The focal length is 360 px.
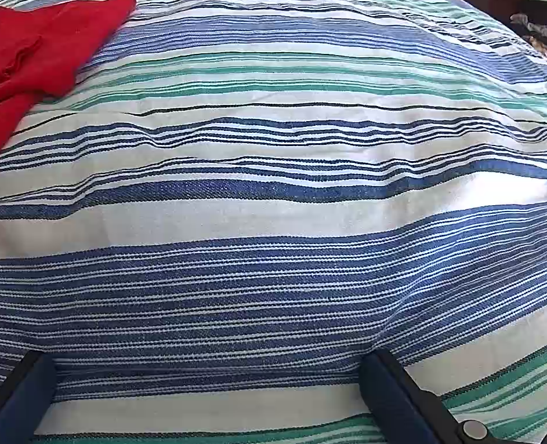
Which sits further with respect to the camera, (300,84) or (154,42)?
(154,42)

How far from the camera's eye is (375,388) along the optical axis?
0.272ft

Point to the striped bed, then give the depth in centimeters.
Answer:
(288, 201), 11.6 centimeters

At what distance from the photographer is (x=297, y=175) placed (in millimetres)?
124

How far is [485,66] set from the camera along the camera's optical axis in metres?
0.251

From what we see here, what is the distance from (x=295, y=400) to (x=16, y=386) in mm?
69

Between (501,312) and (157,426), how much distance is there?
0.113 m

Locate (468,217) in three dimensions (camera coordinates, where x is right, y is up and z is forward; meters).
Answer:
(0.075, 0.003, 0.121)

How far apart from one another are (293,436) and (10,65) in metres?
0.249

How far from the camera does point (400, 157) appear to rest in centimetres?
13.9

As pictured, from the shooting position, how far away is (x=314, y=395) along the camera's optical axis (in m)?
0.084

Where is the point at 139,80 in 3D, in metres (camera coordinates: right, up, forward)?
(-0.064, 0.072, 0.160)

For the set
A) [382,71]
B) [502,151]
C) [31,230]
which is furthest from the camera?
[382,71]

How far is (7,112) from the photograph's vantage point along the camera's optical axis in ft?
0.437

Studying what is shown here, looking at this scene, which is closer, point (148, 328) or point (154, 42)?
point (148, 328)

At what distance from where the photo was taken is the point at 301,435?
77 millimetres

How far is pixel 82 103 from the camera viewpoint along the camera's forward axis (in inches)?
5.69

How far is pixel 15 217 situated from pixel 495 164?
20.0 centimetres
